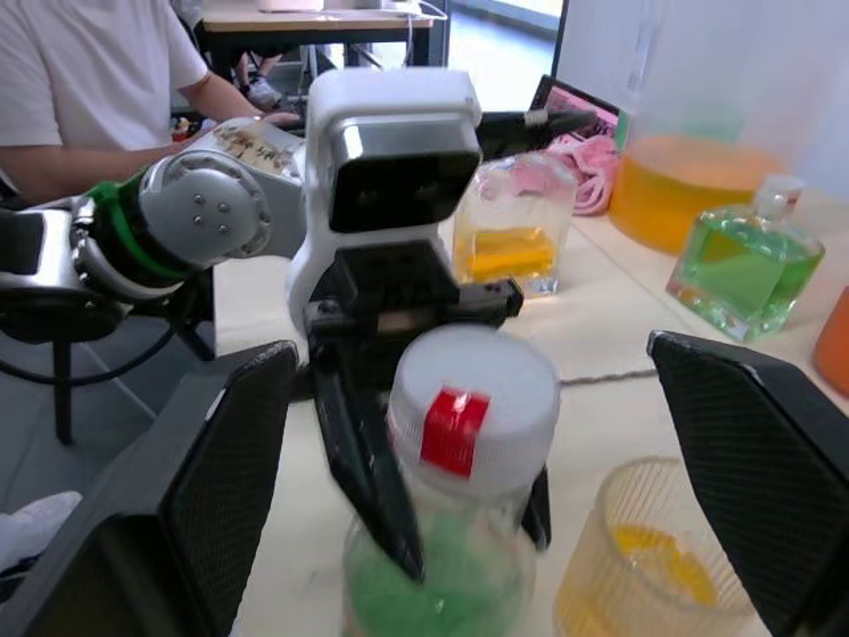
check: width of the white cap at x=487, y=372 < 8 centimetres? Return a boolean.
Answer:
true
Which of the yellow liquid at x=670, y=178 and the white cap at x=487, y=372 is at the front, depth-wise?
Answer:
Going with the white cap.
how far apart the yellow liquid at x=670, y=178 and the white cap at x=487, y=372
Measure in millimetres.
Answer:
478 millimetres or so.
